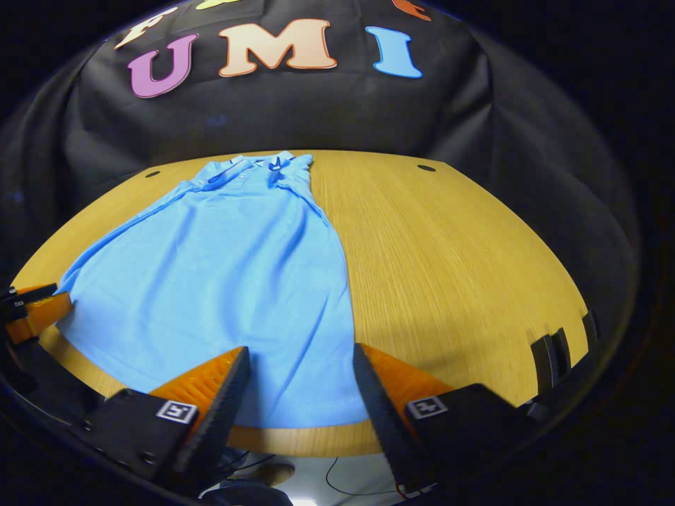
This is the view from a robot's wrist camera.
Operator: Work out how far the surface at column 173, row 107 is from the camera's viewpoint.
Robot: About 41.3cm.
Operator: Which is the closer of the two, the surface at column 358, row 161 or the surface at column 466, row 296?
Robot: The surface at column 466, row 296.
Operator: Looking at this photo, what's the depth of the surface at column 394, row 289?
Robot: About 21.2cm.
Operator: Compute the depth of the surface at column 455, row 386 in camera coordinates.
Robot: About 13.4cm.
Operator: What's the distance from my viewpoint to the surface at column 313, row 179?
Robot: About 42.4cm.
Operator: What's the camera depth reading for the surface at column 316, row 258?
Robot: About 24.1cm.
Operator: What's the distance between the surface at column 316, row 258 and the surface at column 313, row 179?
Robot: About 25.2cm.
